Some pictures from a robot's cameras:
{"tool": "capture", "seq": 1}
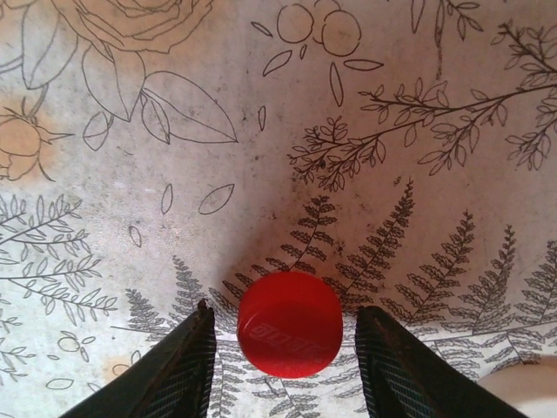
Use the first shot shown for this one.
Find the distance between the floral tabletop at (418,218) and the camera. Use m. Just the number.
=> 0.090
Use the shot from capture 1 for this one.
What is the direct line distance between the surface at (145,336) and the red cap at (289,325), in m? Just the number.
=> 0.050
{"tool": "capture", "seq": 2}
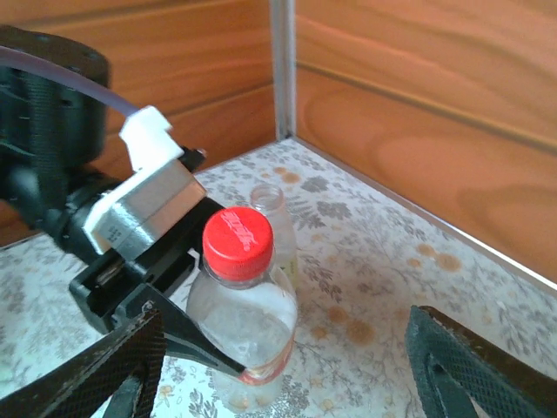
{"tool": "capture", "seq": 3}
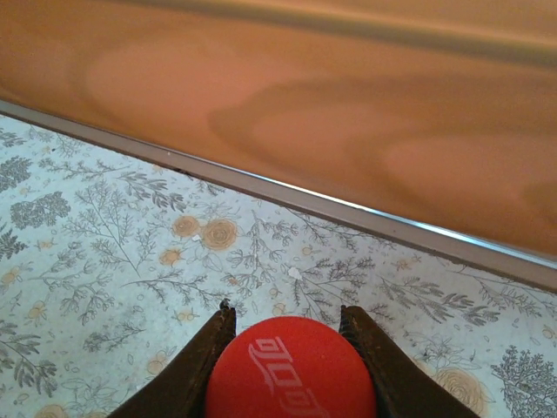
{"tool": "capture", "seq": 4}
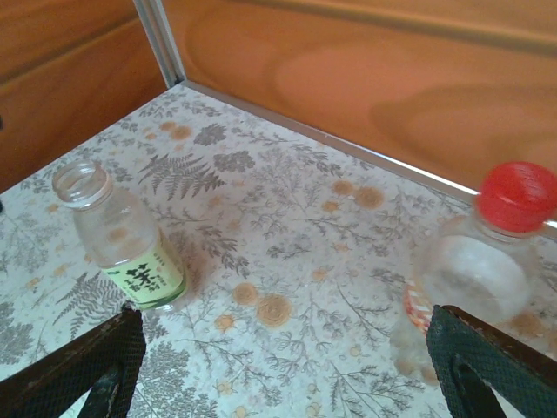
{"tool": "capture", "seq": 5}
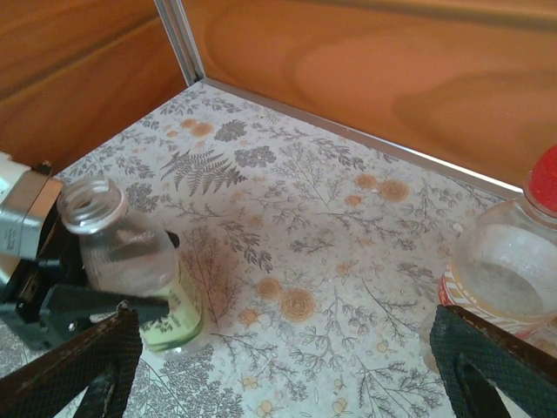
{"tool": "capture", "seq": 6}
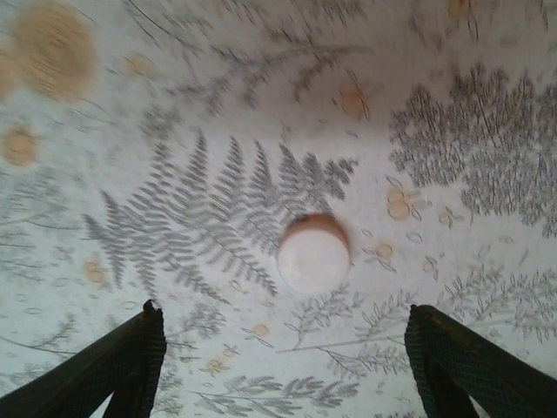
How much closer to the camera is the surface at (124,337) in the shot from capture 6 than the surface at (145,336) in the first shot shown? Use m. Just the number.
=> 0.034
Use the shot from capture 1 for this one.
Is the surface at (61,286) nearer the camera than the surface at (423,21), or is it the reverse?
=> surface at (423,21)
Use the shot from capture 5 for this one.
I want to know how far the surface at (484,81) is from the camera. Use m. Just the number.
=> 0.395
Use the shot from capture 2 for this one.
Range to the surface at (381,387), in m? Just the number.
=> 0.402
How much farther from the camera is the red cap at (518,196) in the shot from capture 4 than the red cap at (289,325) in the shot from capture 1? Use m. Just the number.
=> 0.054
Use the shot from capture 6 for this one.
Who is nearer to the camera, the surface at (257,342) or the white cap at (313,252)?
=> white cap at (313,252)
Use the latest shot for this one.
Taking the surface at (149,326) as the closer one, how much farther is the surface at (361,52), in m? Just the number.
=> 0.076
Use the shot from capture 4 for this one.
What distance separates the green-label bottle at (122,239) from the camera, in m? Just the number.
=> 0.287
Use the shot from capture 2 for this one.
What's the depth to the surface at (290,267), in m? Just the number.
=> 0.421
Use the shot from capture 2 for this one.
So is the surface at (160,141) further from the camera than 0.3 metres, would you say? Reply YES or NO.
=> NO.
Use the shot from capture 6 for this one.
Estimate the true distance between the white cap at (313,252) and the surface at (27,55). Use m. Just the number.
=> 0.177
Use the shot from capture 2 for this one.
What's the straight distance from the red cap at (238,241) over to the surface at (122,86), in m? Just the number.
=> 0.645
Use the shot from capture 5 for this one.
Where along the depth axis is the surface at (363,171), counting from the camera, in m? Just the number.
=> 0.485
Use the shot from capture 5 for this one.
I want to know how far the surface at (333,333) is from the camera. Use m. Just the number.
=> 0.346
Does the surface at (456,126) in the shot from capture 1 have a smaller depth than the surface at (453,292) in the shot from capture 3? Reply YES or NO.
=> YES.
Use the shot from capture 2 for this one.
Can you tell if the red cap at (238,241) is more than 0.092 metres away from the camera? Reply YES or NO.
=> YES.
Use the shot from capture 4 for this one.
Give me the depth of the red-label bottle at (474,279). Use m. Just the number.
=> 0.177
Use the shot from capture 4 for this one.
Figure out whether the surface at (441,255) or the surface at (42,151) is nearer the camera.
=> surface at (441,255)
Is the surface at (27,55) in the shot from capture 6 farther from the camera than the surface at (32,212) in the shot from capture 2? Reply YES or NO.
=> NO.
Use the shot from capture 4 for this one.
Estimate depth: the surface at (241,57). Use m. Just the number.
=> 0.618
